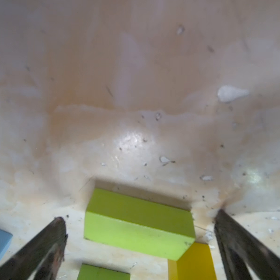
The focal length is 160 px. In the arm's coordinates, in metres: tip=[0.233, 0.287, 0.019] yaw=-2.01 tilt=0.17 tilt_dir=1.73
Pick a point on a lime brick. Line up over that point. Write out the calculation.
Lime brick: pixel (138, 225)
Spot straight below the gripper: (142, 225)
Gap right in the image ≈ -0.001 m
Gap up in the image ≈ 0.013 m
Image right, in the arm's axes = (cos(yaw), sin(yaw)) = (cos(-2.01), sin(-2.01)) = (-0.425, -0.905)
Image up, in the arm's axes = (-sin(yaw), cos(yaw)) = (0.905, -0.425)
Move = gap right * image right + gap up * image up = -0.001 * (-0.425, -0.905) + 0.013 * (0.905, -0.425) = (0.012, -0.005) m
Target = tip + move = (0.233, 0.287) + (0.012, -0.005) = (0.245, 0.282) m
Length of the move = sqrt(0.012^2 + (-0.005)^2) = 0.013 m
Lined up to begin with (within 0.02 m)? 0.013 < 0.02, so yes
